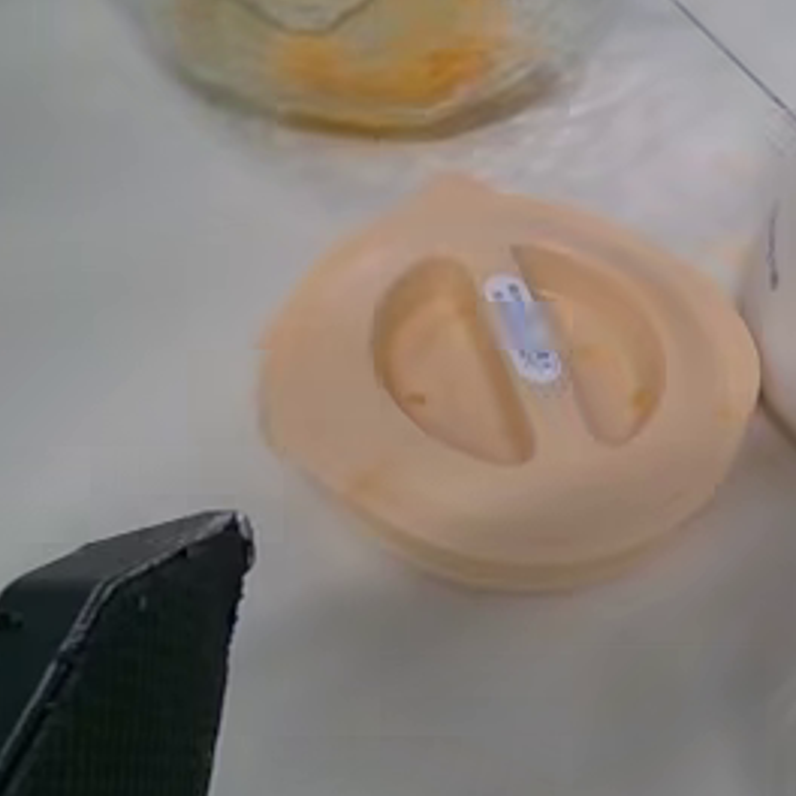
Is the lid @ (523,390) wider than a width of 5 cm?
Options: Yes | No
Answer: Yes
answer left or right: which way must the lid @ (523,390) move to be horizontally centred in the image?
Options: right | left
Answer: left
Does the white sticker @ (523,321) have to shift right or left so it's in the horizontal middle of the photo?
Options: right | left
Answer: left
